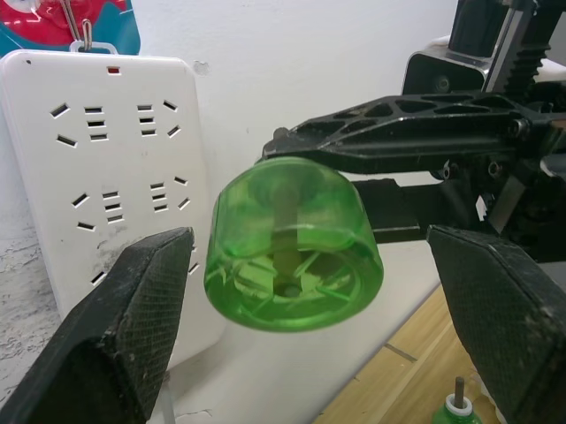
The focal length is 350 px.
camera range to the green bottle at <294, 262>: 3.4 inches.
estimated width of the green bottle at <294, 262>: 1.7 inches.
